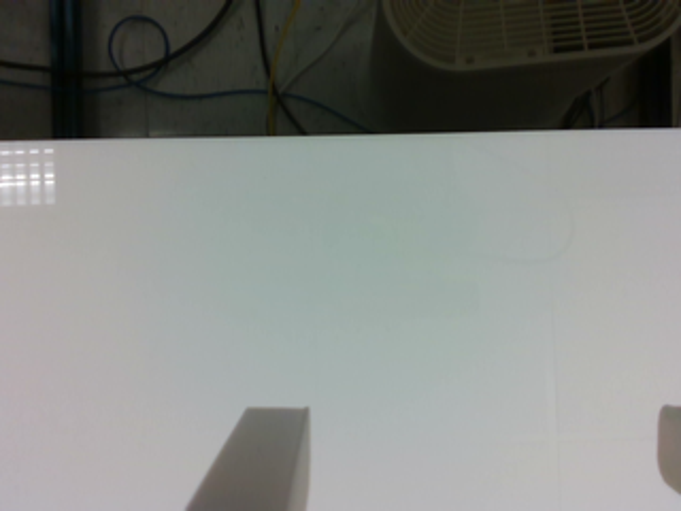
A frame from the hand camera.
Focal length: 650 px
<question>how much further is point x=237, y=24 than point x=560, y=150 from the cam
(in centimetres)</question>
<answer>42.4 centimetres.</answer>
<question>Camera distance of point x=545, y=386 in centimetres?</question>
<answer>32.3 centimetres.</answer>
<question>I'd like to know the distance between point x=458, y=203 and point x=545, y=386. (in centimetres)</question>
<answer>10.0 centimetres.</answer>
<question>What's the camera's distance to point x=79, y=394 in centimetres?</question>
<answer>32.8 centimetres.</answer>
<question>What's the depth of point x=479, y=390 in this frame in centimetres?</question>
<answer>32.4 centimetres.</answer>
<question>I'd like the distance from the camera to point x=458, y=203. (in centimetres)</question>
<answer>32.9 centimetres.</answer>
